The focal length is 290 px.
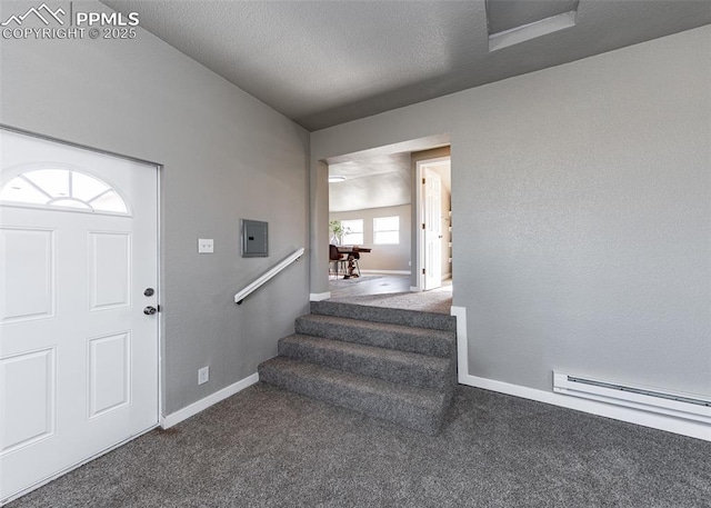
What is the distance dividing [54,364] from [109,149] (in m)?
1.25

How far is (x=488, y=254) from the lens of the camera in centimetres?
249

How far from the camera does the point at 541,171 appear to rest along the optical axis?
2297 mm

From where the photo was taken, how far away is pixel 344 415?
2152mm

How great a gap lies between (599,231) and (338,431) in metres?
2.37

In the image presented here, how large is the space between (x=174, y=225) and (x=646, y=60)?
349 centimetres

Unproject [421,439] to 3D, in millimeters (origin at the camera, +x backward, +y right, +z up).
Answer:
(-1859, 430, -1206)

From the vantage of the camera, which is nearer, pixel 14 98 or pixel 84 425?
pixel 14 98

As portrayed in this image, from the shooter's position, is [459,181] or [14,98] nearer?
[14,98]

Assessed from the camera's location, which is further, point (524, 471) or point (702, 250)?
point (702, 250)

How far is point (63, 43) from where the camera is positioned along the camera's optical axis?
154cm

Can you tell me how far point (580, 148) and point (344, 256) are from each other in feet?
19.3

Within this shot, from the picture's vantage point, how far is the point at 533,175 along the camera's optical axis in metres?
2.32

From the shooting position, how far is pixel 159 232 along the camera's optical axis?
2023 mm

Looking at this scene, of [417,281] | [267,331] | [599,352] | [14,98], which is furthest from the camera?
[417,281]

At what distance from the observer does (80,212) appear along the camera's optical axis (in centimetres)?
166

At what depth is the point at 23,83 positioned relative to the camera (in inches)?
55.7

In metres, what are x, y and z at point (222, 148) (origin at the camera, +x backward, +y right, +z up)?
(-2.38, -1.10, 0.88)

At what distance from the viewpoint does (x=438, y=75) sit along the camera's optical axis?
91.9 inches

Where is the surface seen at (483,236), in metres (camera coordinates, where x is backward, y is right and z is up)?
(-2.51, 1.13, 0.16)

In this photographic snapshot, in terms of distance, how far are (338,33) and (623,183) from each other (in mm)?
2251

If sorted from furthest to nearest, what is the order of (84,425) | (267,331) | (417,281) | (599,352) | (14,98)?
(417,281) > (267,331) > (599,352) > (84,425) > (14,98)

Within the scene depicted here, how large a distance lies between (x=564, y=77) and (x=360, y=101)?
1.65 meters
